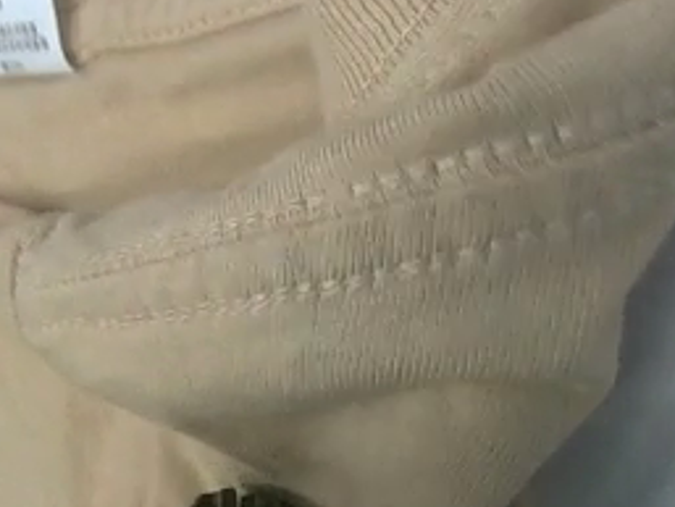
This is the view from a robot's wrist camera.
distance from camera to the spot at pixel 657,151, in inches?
The depth is 4.1 in.
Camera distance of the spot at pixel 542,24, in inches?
Maybe 4.6 in.
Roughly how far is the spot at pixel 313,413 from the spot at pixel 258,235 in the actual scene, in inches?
Around 0.9 in.
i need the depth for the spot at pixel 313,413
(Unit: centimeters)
Roughly 11.9 cm from the viewpoint.
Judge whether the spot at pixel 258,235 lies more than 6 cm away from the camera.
Yes.
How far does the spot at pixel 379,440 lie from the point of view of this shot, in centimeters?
It's roughly 11.6 cm from the lens.
